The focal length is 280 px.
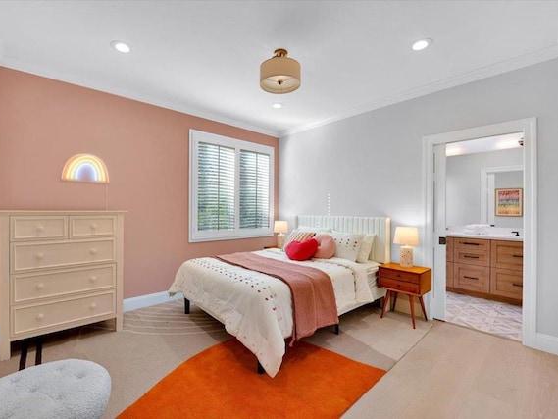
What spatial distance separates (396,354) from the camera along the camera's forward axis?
259 centimetres

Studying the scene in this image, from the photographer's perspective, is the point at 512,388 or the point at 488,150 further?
the point at 488,150

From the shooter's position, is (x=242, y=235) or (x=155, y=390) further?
(x=242, y=235)

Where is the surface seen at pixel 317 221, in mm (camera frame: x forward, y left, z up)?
(4650, -617, -194)

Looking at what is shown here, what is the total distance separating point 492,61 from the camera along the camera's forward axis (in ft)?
9.43

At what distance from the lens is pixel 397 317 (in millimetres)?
3501

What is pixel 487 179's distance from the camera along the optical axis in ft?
16.1

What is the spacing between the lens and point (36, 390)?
1.28m

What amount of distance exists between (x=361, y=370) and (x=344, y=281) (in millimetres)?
895

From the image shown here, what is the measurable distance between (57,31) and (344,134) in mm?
3524

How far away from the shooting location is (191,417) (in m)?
1.74

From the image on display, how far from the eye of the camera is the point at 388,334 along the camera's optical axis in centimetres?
302

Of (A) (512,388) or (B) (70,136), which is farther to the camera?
(B) (70,136)

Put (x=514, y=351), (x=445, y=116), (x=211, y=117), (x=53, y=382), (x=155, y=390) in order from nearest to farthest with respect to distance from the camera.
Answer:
(x=53, y=382) → (x=155, y=390) → (x=514, y=351) → (x=445, y=116) → (x=211, y=117)

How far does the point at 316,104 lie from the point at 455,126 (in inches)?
66.9

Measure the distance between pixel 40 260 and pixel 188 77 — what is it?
2349mm

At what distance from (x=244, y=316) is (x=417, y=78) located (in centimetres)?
309

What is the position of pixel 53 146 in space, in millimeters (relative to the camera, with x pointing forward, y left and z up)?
(2923, 2433, 675)

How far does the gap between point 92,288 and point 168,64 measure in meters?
2.39

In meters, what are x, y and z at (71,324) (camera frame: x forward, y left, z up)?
(2.59, 1.98, -1.09)

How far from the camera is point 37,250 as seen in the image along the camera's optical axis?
96.1 inches

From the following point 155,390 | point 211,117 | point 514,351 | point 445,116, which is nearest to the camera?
point 155,390

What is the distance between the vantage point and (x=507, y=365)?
96.7 inches
